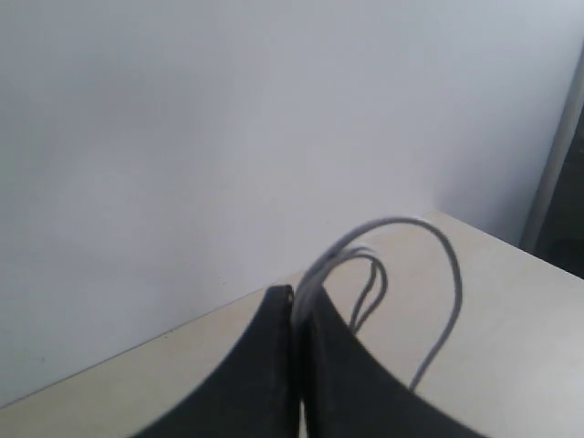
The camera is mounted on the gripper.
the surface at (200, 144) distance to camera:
55 centimetres.
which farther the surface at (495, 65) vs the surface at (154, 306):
The surface at (495, 65).
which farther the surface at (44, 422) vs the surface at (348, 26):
The surface at (348, 26).
